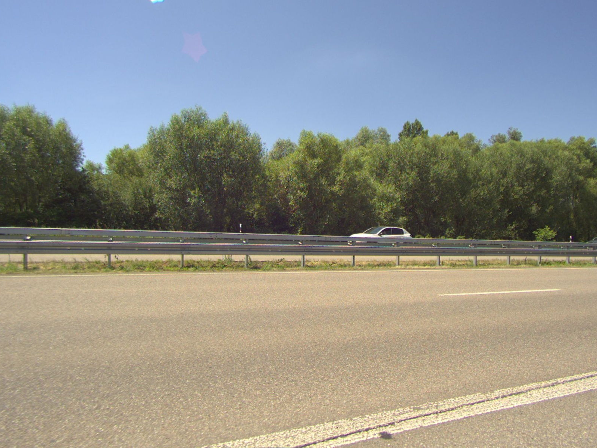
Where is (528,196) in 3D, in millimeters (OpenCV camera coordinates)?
(26749, -3082, 44551)

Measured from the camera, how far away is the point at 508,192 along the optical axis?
152 ft

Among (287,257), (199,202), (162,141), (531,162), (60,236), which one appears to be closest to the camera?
(60,236)

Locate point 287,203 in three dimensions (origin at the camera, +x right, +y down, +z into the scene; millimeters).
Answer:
(-1046, -1743, 33030)

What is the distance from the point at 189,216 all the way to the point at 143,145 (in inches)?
502

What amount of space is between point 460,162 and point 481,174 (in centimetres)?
329

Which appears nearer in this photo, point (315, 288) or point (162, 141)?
point (315, 288)

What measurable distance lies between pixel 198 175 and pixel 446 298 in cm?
2581

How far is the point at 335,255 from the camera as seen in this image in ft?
46.6

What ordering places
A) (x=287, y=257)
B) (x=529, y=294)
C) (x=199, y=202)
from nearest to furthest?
(x=529, y=294) < (x=287, y=257) < (x=199, y=202)

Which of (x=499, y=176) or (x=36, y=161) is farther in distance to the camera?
(x=499, y=176)

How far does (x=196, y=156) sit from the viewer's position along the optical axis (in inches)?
1155

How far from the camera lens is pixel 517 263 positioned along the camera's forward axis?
1544cm

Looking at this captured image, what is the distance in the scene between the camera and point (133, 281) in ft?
24.9

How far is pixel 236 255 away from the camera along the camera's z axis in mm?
13671

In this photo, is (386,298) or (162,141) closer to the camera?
(386,298)

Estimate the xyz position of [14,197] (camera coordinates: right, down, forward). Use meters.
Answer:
(-20.16, -1.80, 25.00)

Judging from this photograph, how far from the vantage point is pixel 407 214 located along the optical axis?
39.4 metres

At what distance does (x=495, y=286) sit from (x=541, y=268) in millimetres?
5924

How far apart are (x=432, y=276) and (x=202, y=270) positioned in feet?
20.5

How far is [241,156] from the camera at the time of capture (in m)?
27.9

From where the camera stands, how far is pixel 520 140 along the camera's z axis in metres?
51.7

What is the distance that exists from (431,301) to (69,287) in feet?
22.2
